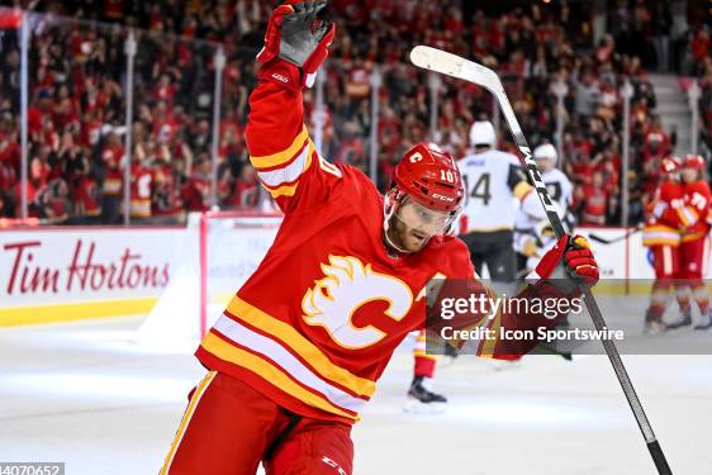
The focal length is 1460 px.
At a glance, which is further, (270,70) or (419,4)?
(419,4)

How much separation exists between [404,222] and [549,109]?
1240cm

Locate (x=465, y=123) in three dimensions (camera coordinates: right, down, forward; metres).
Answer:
(1.16, -1.21, 15.51)

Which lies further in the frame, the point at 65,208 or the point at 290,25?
the point at 65,208

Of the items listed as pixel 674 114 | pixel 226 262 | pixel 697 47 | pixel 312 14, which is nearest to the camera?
pixel 312 14

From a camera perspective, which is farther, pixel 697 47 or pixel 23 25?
pixel 697 47

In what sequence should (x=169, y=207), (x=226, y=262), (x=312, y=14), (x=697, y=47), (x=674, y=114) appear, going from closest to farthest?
(x=312, y=14) < (x=226, y=262) < (x=169, y=207) < (x=674, y=114) < (x=697, y=47)

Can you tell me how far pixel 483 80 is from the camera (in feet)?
13.4

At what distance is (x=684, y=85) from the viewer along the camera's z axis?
51.6 ft

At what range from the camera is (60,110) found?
11581mm

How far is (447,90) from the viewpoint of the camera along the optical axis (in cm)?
1543

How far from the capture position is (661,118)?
15135 mm

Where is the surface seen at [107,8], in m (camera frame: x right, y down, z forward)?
(-2.88, -2.65, 16.91)

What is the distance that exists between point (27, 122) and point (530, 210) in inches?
162

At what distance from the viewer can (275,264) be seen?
10.8 ft

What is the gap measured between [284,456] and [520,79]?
1251 centimetres

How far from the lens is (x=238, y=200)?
1327 cm

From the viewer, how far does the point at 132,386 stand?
7750 mm

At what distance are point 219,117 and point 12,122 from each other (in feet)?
8.01

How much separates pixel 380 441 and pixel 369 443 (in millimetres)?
92

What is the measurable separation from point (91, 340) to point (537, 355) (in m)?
3.11

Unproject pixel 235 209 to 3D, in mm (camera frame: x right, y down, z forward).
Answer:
(-1097, -253, 13249)

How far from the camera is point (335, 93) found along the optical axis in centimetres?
1399
